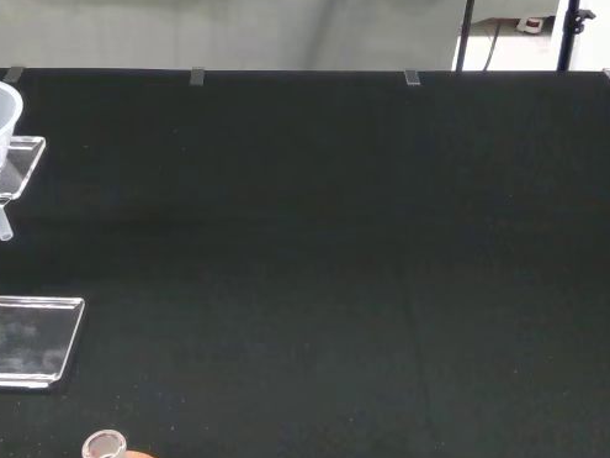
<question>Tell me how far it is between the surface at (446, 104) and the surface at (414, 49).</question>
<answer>roughly 50.6 centimetres</answer>
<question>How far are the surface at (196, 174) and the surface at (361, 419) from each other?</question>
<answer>approx 37.4 centimetres</answer>
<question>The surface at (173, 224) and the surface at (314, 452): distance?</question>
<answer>The distance is about 31.1 centimetres.</answer>
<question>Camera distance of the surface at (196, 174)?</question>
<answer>86.0 centimetres or so.</answer>
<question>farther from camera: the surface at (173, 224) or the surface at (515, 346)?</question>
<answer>The surface at (173, 224), I'd say.</answer>
